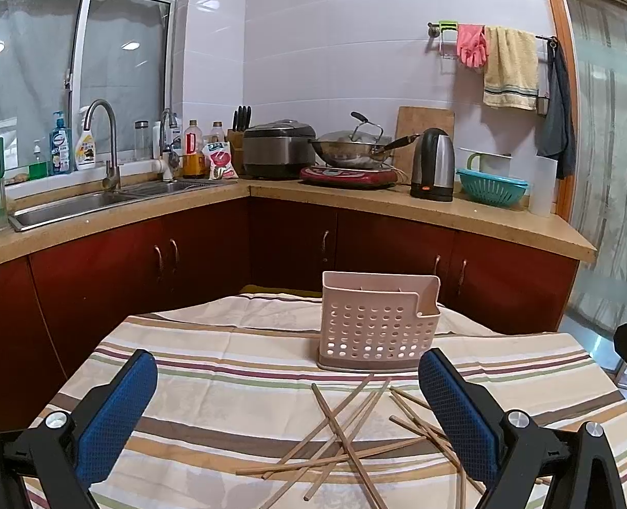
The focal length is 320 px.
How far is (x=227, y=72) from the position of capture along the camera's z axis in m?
1.53

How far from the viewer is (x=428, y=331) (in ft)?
1.49

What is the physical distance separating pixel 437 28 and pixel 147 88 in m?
1.41

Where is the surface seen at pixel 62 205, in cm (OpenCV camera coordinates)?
(-80.7, -16.7, 77.5)

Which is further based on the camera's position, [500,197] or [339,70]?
[339,70]

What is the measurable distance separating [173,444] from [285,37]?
1.82m

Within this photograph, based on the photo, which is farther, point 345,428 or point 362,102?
point 362,102

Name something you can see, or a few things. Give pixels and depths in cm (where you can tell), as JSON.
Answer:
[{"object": "sink", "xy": [83, 205]}, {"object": "wok", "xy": [350, 149], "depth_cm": 107.1}, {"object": "pink perforated utensil holder", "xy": [378, 328], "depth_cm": 44.2}, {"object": "kettle", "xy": [435, 164], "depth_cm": 89.2}, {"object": "striped tablecloth", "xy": [196, 395], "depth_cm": 39.5}]

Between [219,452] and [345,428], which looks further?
[345,428]

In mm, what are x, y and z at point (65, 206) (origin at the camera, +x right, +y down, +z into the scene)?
(-758, -156, 746)

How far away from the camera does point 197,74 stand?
53.94 inches

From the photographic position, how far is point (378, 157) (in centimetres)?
109.9

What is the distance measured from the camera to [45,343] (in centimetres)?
54.3

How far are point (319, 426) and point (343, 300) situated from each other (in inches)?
6.84

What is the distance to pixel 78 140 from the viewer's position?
3.228 feet

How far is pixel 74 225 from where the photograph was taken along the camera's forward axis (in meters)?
0.57

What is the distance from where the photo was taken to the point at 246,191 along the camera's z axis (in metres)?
1.08

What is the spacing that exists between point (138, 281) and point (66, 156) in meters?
0.68
